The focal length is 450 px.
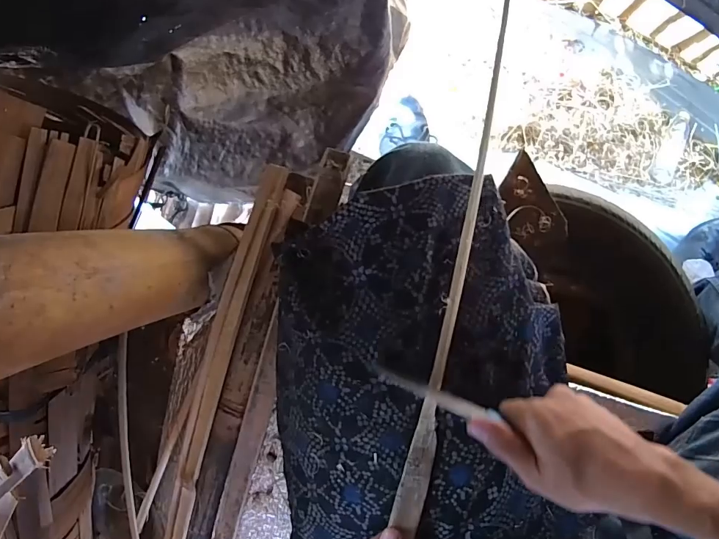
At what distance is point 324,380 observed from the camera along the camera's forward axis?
0.331 meters

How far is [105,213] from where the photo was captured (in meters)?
0.348

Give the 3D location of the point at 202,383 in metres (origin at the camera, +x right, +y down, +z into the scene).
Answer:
(-0.170, 0.120, 0.453)

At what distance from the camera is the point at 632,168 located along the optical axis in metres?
0.873

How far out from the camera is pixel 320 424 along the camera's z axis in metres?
0.332

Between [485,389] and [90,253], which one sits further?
[485,389]

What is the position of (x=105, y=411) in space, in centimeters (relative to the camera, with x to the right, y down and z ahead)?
(-34.7, 18.4, 51.8)

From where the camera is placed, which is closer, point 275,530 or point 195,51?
point 275,530

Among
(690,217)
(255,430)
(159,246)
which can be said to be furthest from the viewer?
(690,217)

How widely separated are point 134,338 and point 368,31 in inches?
17.54

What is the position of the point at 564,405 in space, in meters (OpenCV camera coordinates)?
(0.138, 0.091, 0.271)

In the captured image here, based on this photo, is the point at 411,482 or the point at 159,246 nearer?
the point at 411,482

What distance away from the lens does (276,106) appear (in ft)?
1.935

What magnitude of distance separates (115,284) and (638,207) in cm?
97.9

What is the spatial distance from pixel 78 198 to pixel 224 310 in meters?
0.187

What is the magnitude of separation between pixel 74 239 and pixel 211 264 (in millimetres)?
149

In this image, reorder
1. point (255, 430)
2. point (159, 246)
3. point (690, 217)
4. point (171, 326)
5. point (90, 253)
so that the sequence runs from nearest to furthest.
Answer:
point (90, 253), point (159, 246), point (255, 430), point (171, 326), point (690, 217)

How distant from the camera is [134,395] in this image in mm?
514

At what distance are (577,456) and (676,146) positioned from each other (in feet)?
3.172

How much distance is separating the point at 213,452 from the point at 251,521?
107 mm

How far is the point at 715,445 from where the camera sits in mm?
318

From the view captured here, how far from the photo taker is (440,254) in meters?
0.340

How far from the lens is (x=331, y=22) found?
42.7 cm
